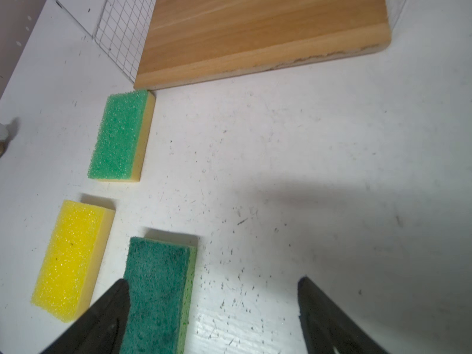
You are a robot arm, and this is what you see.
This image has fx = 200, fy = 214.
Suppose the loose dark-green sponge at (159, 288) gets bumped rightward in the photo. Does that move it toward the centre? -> Yes.
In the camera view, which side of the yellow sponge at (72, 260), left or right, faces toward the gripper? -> Right.
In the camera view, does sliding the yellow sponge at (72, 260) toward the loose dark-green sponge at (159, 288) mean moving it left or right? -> Right.
